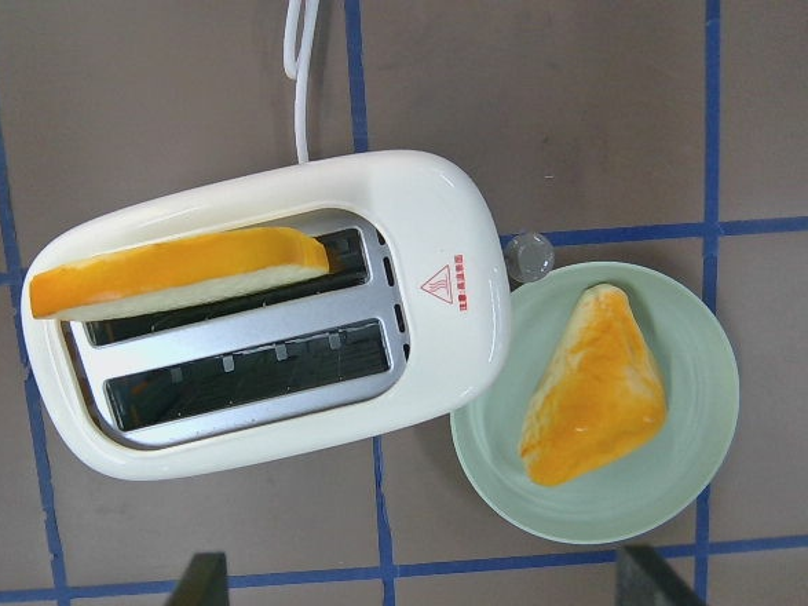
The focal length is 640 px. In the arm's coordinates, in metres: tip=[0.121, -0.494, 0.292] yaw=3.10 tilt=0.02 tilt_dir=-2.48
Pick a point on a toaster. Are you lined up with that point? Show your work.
Toaster: at (459, 343)
Where the gripper would land: (392, 426)
Gap right in the picture ≈ 0.030 m
Gap up in the picture ≈ 0.038 m
Picture right, in the arm's axes = (cos(yaw), sin(yaw)) = (cos(3.10), sin(3.10)) = (-0.999, 0.042)
Picture up, in the arm's axes = (-sin(yaw), cos(yaw)) = (-0.042, -0.999)
Move = gap right · picture right + gap up · picture up = 0.030 · (-0.999, 0.042) + 0.038 · (-0.042, -0.999) = (-0.032, -0.037) m
New position = tip + move = (0.121, -0.494) + (-0.032, -0.037) = (0.089, -0.531) m
Length of the move = √((-0.032)² + (-0.037)²) = 0.049 m
Lined up (within 0.02 m)? 0.049 ≥ 0.02, so no
